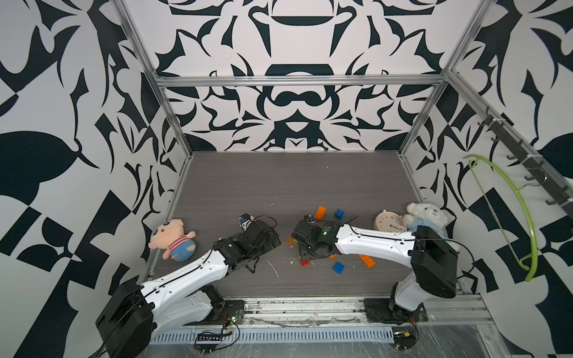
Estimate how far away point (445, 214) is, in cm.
94.0
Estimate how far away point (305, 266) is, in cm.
85.1
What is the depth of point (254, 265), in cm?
71.3
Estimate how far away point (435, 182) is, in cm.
102.1
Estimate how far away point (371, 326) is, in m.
0.729
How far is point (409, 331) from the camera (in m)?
0.721
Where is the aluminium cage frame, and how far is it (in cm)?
(460, 309), 77.4 cm
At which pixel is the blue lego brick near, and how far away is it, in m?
(338, 267), 0.831 m
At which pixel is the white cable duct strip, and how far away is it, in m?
(334, 334), 0.719 m
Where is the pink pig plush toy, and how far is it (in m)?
(178, 245), 0.822 m
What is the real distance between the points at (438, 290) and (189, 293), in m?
0.519
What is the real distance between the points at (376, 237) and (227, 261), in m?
0.359
